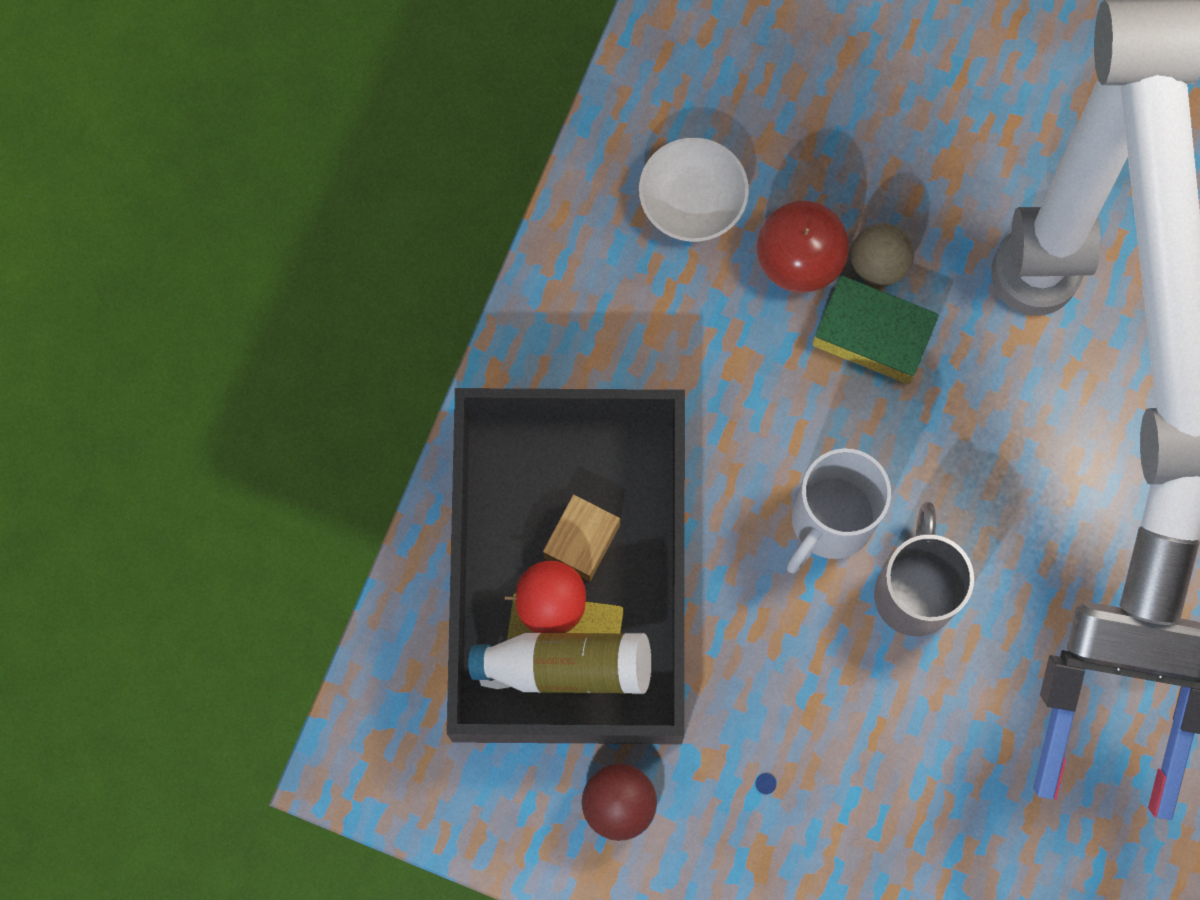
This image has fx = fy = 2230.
A straight line from the mug located at (839, 504) to the bottle located at (567, 662) would be 1 foot long.
Going straight from point (191, 727) to the coin located at (765, 783) covers 4 feet.
The bottle located at (567, 662) sits 6 feet from the camera.
Relative to the camera, the sponge located at (875, 329) sits at a depth of 7 feet.
The camera sees the coin located at (765, 783) at a depth of 6 feet.
Comparing the mug located at (839, 504) with point (191, 727), the object at greater depth is point (191, 727).
Point (644, 555) lies at roughly 6 feet from the camera.
The vector from point (920, 579) to point (334, 271) has a length of 4 feet.
